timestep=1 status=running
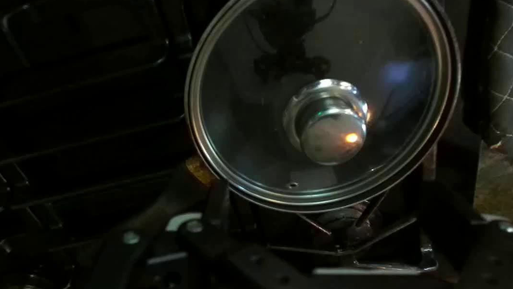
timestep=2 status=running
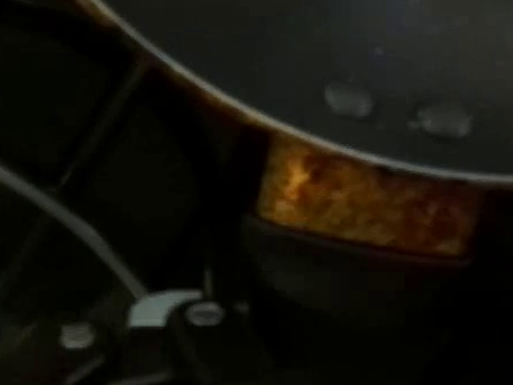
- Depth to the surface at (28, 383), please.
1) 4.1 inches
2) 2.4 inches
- 1)
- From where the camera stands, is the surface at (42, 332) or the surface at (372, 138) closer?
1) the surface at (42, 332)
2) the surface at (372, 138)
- 1)
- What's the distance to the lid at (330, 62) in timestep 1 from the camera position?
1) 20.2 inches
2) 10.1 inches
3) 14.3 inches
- 2)
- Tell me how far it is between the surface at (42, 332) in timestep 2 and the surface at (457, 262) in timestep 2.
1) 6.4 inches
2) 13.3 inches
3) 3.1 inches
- 3)
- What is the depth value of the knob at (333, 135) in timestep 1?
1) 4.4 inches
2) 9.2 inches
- 2)
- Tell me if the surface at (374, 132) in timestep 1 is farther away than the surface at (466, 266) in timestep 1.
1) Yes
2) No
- 1)
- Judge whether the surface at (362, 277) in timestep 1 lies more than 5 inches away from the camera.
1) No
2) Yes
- 1)
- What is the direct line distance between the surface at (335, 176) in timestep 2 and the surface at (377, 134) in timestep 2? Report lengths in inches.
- 0.5 inches
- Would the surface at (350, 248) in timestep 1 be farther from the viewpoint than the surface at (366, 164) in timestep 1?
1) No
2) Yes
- 2)
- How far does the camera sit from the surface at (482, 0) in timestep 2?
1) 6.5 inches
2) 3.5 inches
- 1)
